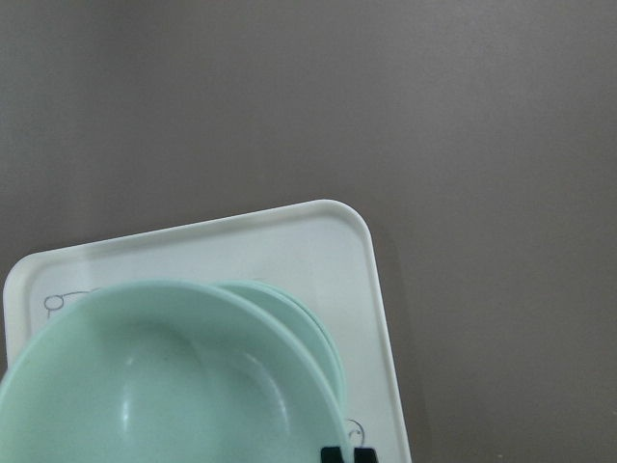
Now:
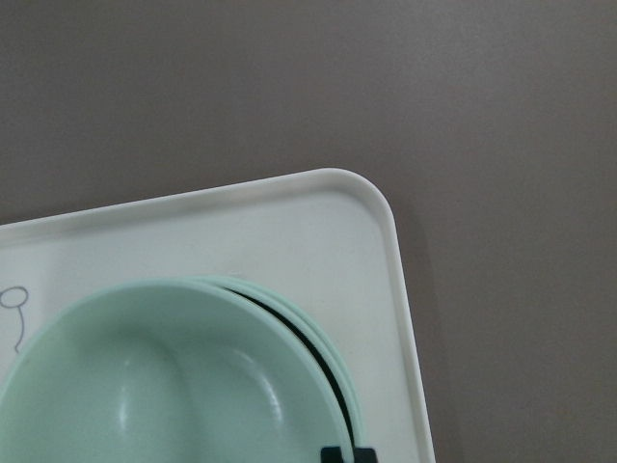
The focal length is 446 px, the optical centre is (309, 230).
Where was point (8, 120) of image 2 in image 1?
[90, 164]
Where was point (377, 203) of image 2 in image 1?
[359, 225]
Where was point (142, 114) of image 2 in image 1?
[188, 160]
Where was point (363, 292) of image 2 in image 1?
[350, 291]
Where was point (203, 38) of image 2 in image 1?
[233, 102]
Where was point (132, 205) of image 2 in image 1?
[182, 228]
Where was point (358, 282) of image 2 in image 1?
[346, 283]
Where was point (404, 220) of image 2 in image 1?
[381, 237]
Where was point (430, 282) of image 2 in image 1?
[400, 283]
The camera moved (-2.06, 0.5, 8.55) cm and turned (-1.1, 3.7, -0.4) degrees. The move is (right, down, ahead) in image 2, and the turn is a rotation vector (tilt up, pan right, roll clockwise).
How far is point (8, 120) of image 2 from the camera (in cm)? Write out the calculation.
Match in image 1: (90, 164)
Lens distortion: small
Corrected for the turn = (90, 164) rotated by (1.1, -3.7, 0.4) degrees = (53, 151)
Shift in x = 53 - 8 = 45 px
Pixels from centre = 53 - 309 = -256 px
Depth = (focal length · move right - pixels from centre · move ahead) / shift = (446 · (-2.06) - (-256) · 8.55) / 45 = (-918.76 - (-2188.8)) / 45 = 1270.04 / 45 = 28.2 cm
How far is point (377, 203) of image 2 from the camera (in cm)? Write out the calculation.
Match in image 1: (359, 225)
Lens distortion: small
Corrected for the turn = (359, 225) rotated by (1.1, -3.7, 0.4) degrees = (330, 217)
Shift in x = 330 - 377 = -47 px
Pixels from centre = 330 - 309 = 21 px
Depth = (focal length · move right - pixels from centre · move ahead) / shift = (446 · (-2.06) - 21 · 8.55) / (-47) = (-918.76 - 179.55) / (-47) = -1098.31 / (-47) = 23.4 cm
